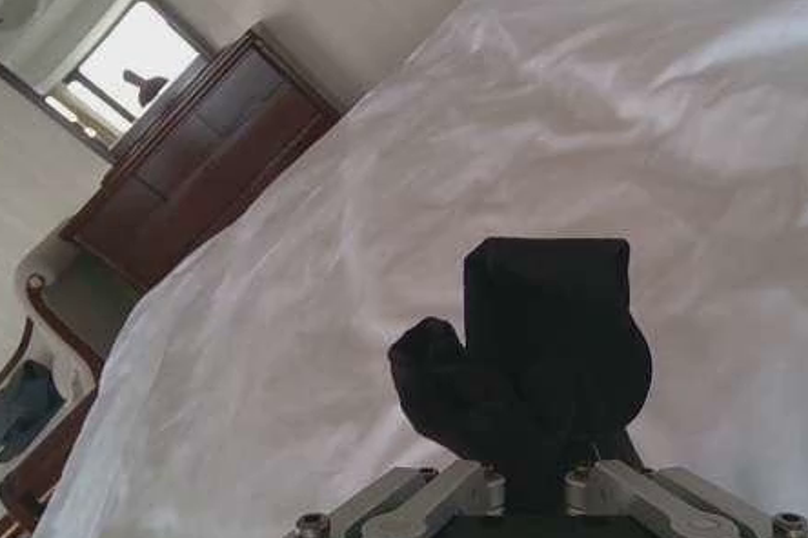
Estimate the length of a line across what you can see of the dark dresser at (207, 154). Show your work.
Actual size ≈ 110.4 cm
Endpoints: (101, 257), (294, 72)
Size in pixels = √((294 - 101)² + (257 - 72)²) = 267 px
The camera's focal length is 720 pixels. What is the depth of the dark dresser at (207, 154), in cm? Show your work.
Distance from the camera = focal length · actual size / size in pixels = 720 · 110.4 / 267 = 297.7 cm
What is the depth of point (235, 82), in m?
2.795
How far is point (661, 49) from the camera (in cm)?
57.8
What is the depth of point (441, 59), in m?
1.255
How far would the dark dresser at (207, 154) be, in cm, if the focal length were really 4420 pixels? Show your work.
Distance from the camera = focal length · actual size / size in pixels = 4420 · 110.4 / 267 = 1827.6 cm
